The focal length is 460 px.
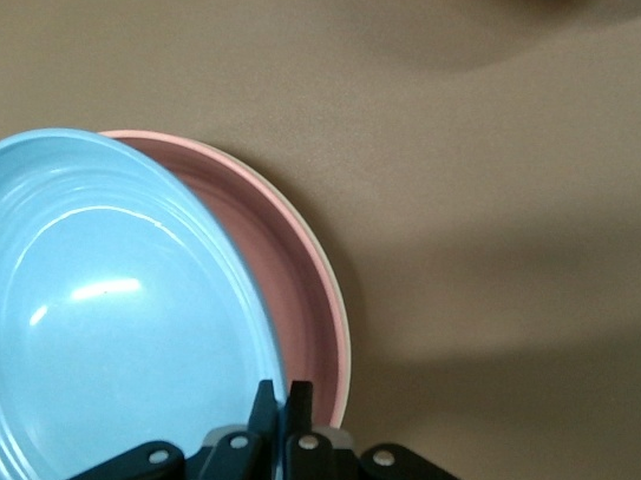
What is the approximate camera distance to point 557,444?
8.00 inches

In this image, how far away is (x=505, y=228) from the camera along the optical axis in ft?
0.66

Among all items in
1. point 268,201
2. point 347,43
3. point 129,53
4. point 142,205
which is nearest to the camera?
point 142,205

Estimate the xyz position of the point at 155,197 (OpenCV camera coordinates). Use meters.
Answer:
(-0.056, -0.014, 0.153)

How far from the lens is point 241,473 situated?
0.335ft

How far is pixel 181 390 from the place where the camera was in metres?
0.16

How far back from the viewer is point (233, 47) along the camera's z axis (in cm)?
22.4

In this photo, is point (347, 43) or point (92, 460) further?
point (347, 43)

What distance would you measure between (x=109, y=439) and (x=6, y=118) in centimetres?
19.6

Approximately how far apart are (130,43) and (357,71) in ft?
0.40

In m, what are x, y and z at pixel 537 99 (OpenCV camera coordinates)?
(0.093, -0.060, 0.195)

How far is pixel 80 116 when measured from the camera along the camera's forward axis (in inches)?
9.71

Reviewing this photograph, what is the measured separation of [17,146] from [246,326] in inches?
3.87

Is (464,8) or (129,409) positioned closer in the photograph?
(129,409)

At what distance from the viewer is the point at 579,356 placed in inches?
7.83

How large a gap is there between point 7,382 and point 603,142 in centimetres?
25.6

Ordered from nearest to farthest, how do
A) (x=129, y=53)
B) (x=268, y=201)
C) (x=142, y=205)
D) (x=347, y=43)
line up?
(x=142, y=205), (x=268, y=201), (x=347, y=43), (x=129, y=53)

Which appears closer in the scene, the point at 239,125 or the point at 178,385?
the point at 178,385

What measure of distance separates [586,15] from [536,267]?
0.11 meters

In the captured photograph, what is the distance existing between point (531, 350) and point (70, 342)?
19.1cm

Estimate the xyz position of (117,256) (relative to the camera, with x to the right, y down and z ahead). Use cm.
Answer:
(-7.3, 0.6, 16.4)

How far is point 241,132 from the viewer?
0.23 metres

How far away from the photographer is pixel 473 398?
210mm
